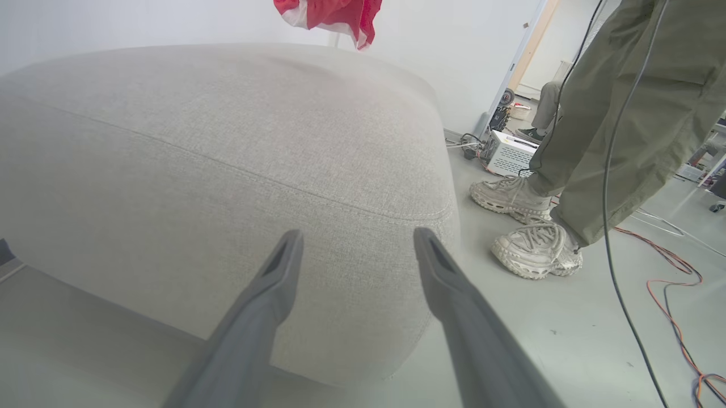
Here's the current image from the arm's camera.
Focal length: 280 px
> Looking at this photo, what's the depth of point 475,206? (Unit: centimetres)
96.6 centimetres
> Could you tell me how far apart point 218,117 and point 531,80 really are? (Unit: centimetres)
433.8 centimetres
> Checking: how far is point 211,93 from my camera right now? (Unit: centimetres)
28.0 centimetres
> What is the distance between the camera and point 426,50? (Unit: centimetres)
125.5 centimetres
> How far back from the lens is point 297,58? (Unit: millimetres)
476 millimetres
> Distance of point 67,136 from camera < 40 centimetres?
yes
